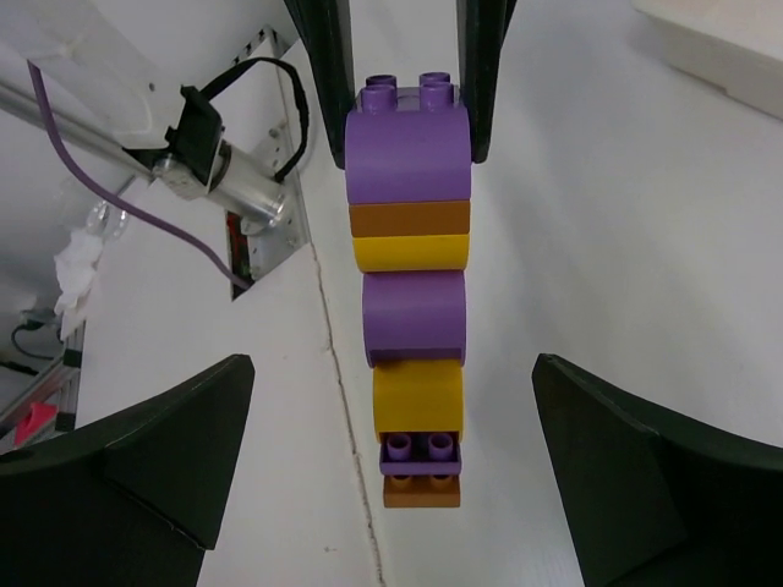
Determine the axial distance between the fingertips and the purple brick located at (x=414, y=312). Answer in millimeters.
-> 10 millimetres
Tell me how far the end effector's fingertips are from the yellow lego located at (x=417, y=394). Answer in millimeters.
-> 18 millimetres
